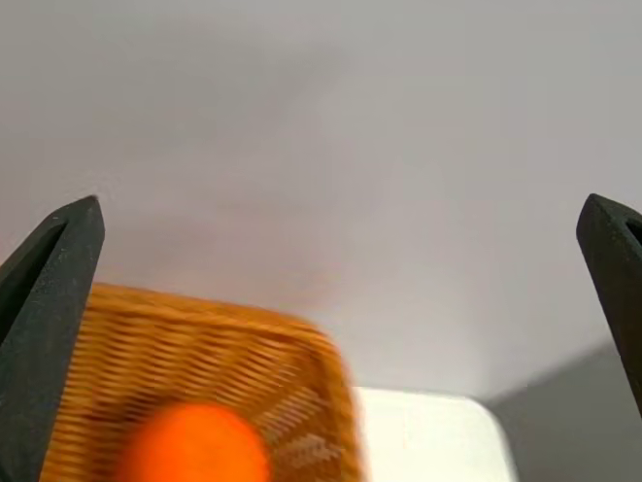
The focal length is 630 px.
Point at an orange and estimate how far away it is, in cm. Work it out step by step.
Pixel: (194, 468)
Edges: (116, 480), (269, 480)
Apparent size = 269 - 116 = 153 px
Real size ≈ 7.3 cm
Depth = focal length × real size / apparent size = 630 × 7.3 / 153 = 30.1 cm
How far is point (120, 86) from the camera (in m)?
0.22
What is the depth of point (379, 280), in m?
0.35
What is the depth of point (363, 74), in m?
0.23
